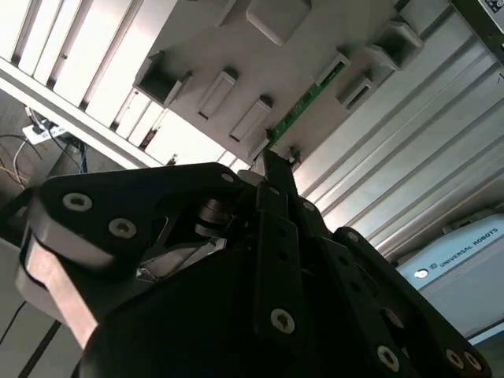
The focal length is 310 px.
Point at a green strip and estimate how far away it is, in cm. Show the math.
Position in the image: (312, 94)
Opposite edges: (269, 140), (341, 61)
Size in pixels = √((341 - 269)² + (140 - 61)²) = 107 px
Actual size ≈ 10.8 cm
Distance from the camera = focal length × actual size / size in pixels = 310 × 10.8 / 107 = 31.3 cm
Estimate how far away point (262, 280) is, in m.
0.07
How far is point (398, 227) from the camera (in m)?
0.43
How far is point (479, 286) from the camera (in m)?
0.44
